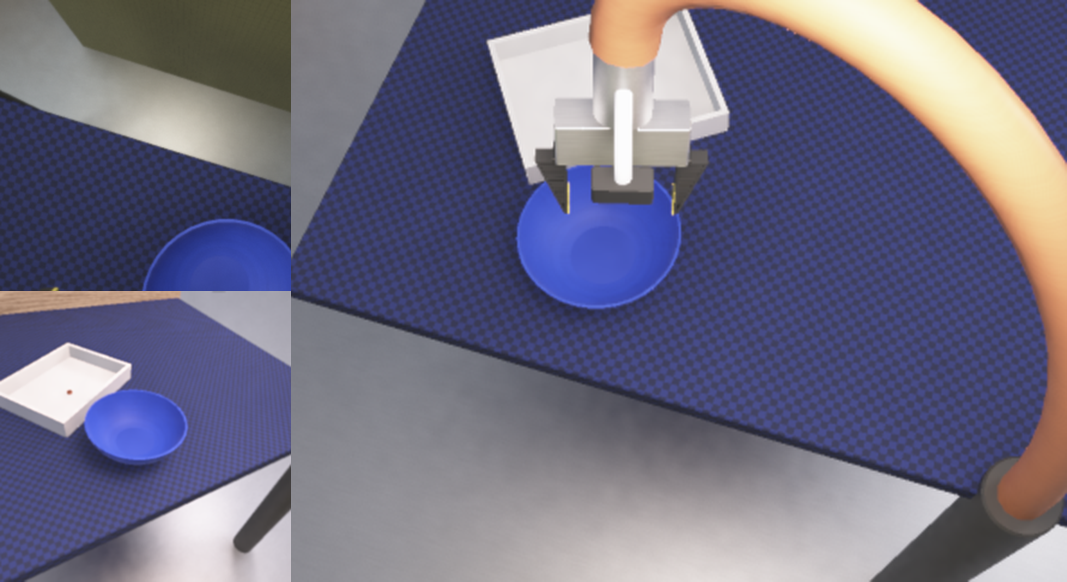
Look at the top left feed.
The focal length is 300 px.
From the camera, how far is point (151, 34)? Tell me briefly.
Looks like 93.4 cm.

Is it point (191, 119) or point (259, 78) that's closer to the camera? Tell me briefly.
Should be point (259, 78).

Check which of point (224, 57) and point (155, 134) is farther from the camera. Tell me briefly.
Point (155, 134), by depth.

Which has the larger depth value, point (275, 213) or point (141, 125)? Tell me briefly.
Point (141, 125) is the farther one.

